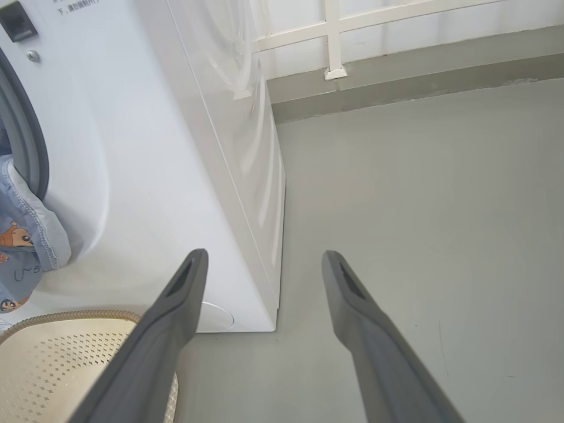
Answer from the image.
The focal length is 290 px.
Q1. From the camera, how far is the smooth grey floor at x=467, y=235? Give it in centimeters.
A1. about 47.7 cm

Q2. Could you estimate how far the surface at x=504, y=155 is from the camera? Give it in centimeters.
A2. about 60.2 cm

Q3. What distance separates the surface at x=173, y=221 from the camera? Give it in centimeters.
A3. about 25.8 cm

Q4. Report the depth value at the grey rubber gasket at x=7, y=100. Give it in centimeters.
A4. about 19.8 cm

